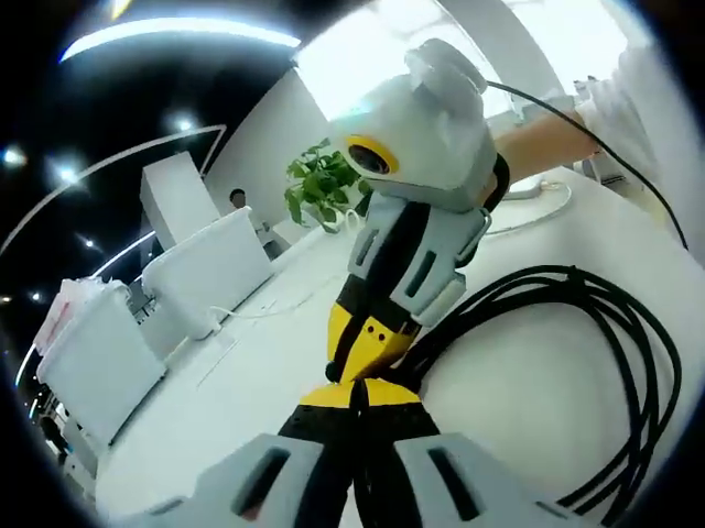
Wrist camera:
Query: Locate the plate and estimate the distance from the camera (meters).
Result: plate not found
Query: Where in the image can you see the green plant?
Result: (325, 187)
